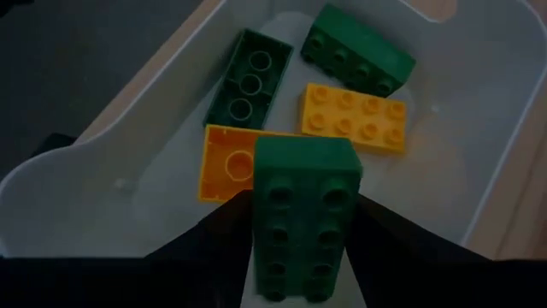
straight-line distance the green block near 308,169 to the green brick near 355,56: 10.8 cm
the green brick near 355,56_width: 3.4 cm
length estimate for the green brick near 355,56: 6.2 cm
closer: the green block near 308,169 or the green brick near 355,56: The green block
